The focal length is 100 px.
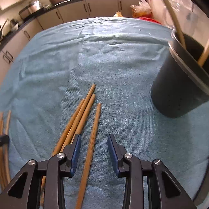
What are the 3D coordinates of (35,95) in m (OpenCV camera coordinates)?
(-0.134, -0.019, 0.160)

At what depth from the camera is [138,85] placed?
0.499ft

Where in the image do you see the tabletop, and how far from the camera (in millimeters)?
[111, 64], 172 millimeters

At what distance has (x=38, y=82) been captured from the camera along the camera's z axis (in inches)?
6.81

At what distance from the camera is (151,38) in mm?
206

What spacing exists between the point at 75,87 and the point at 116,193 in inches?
6.91

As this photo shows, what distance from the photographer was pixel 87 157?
0.371ft

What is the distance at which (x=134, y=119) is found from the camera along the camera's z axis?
0.434ft

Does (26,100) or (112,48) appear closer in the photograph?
(26,100)

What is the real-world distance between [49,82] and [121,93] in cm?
13.5

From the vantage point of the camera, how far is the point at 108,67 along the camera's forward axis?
17.0cm

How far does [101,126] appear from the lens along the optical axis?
0.431ft

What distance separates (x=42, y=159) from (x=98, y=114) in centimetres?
11.6

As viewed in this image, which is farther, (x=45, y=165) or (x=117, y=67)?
(x=117, y=67)

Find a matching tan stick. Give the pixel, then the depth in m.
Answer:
[93,133], 0.125 m

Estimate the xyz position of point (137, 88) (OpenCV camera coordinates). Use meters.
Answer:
(0.052, -0.025, 0.150)

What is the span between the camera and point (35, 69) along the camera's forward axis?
191 mm

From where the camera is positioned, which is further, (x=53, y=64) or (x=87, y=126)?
(x=53, y=64)

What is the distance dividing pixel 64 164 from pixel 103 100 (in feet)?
0.34
